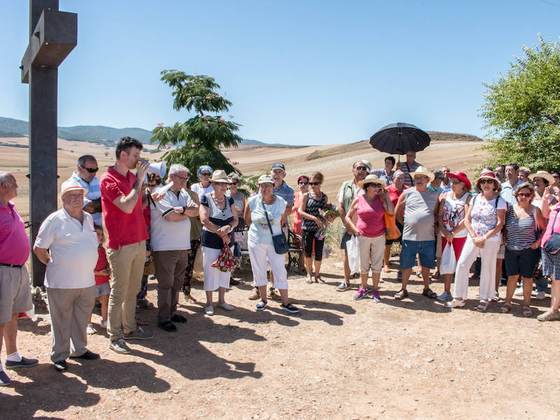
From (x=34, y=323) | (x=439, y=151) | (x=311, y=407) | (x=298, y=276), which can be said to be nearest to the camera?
(x=311, y=407)

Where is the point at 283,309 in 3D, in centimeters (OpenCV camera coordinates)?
(4, 141, 641)

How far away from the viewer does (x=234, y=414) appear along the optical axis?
376 centimetres

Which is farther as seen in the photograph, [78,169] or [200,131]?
[200,131]

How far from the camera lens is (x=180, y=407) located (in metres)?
3.84

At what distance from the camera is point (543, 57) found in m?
11.7

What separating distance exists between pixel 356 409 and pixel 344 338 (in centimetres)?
155

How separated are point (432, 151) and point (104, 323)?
40.7 meters

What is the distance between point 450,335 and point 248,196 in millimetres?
5739

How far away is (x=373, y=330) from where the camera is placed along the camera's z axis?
566 cm

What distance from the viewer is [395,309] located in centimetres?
642

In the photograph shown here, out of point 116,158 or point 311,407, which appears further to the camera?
point 116,158

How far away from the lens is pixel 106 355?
4.72 metres

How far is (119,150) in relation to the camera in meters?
4.53

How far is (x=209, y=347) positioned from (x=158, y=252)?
125 centimetres

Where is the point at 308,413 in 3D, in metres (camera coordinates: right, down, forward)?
(0.24, 1.70, 3.80)

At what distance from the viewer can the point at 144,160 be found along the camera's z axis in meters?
4.39

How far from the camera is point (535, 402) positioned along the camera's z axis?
3989 mm

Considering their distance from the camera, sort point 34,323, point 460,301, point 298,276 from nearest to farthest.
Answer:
point 34,323, point 460,301, point 298,276

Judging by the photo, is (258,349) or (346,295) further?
(346,295)

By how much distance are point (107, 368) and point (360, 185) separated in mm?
4174

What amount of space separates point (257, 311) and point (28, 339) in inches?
110

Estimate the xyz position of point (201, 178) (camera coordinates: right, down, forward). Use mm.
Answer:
(-1272, -503, 7344)
